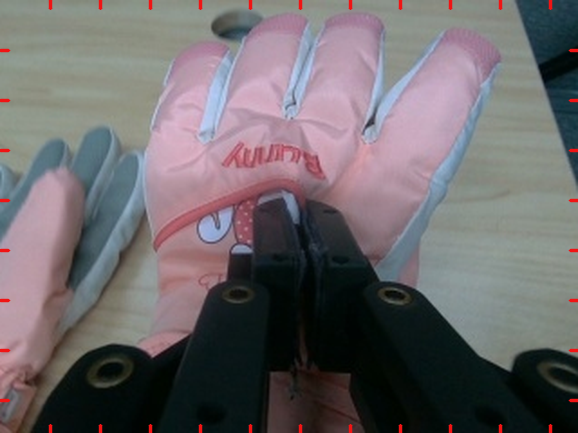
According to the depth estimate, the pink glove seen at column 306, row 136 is 0.126 metres from the camera.
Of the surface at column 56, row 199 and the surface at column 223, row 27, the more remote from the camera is the surface at column 223, row 27.
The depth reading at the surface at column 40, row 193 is 0.187 metres.
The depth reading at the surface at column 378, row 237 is 0.121 metres.
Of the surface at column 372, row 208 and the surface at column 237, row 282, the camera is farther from the surface at column 372, row 208.
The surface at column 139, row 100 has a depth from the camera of 0.304 metres.
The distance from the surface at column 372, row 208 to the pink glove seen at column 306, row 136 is 0.031 metres.
